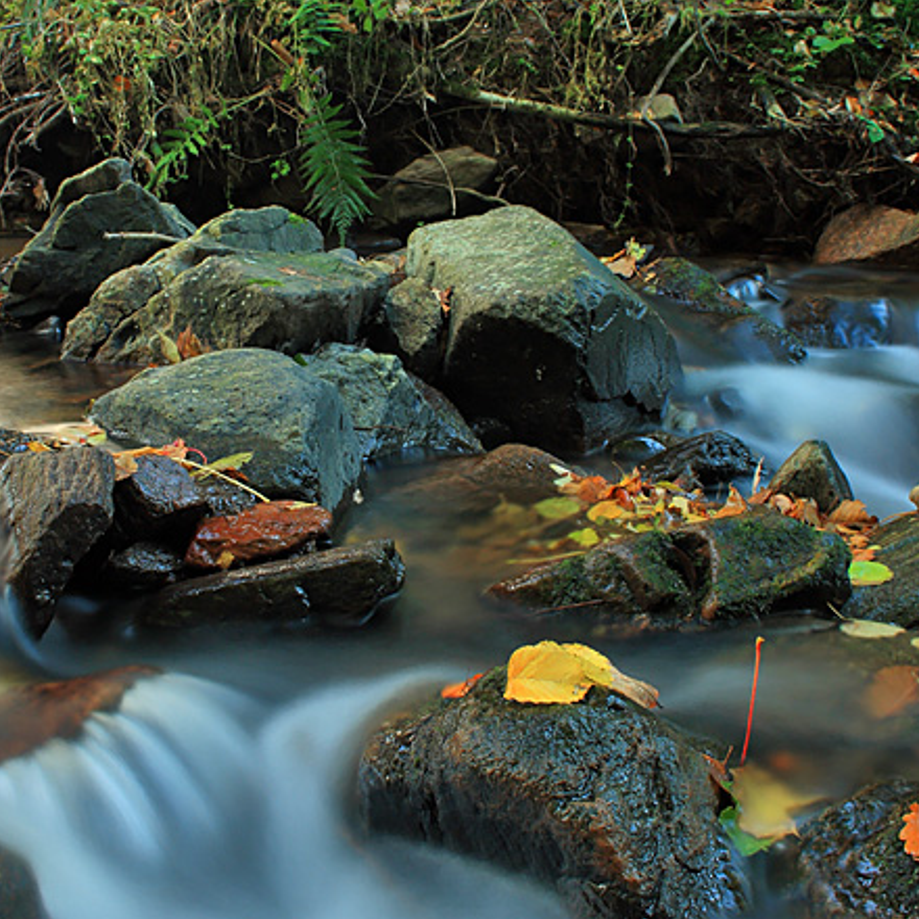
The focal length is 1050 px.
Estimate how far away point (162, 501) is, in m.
3.029
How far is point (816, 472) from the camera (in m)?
3.789
